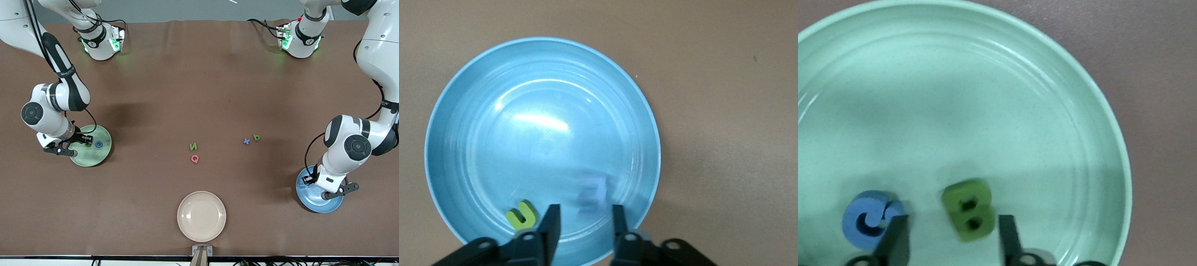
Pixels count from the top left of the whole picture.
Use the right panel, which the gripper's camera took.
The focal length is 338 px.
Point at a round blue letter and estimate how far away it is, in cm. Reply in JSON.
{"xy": [871, 219], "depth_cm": 17.8}
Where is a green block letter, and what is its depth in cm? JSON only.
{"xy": [969, 210], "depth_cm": 17.5}
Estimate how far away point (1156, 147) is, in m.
0.181
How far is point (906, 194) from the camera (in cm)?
18.0
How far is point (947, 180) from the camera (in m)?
0.179
